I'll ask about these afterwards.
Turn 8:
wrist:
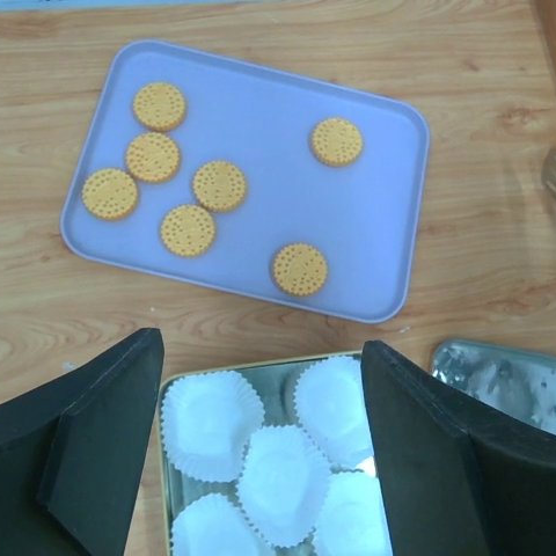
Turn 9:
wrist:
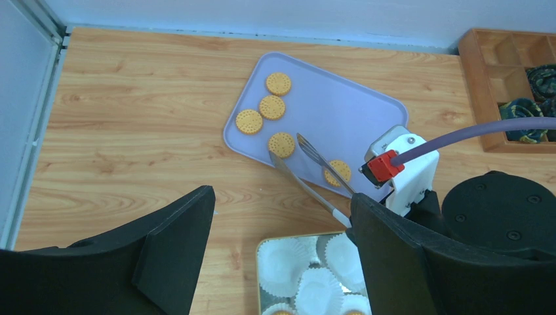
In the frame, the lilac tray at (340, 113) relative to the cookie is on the right.
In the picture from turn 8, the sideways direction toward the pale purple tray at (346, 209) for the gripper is right.
